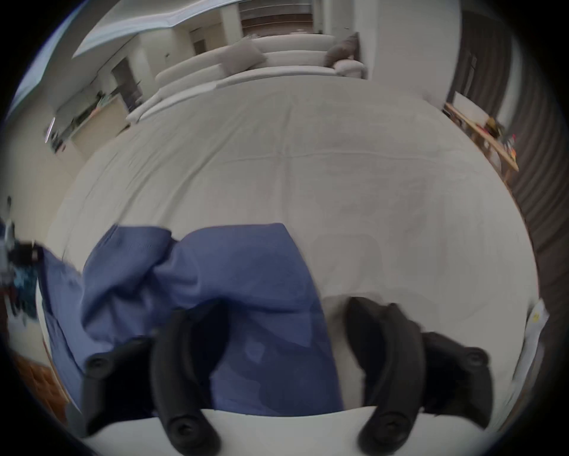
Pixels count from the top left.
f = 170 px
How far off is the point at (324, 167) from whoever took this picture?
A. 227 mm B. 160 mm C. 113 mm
B

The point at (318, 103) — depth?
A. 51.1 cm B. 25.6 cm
B

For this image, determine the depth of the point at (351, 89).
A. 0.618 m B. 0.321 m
B

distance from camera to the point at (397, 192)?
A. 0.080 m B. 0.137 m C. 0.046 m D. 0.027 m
B

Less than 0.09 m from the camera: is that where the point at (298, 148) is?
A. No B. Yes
A

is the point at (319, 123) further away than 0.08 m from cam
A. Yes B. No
A

